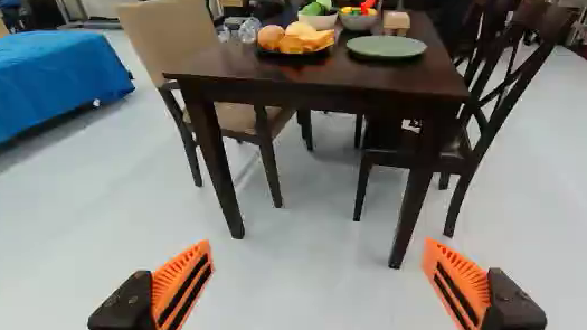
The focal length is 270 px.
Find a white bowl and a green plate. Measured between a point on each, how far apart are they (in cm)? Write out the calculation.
White bowl: at (328, 20), depth ≈ 102.2 cm
Green plate: at (386, 48), depth ≈ 85.4 cm
Offset across the image ≈ 26.4 cm
Depth offset = 102.2 − 85.4 = 16.8 cm
Total distance = √(offset across the image² + depth offset²) = √(26.4² + 16.8²) = 31.3 cm
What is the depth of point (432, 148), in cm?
68.0
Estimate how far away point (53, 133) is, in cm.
185.2
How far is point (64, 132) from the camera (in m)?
1.866
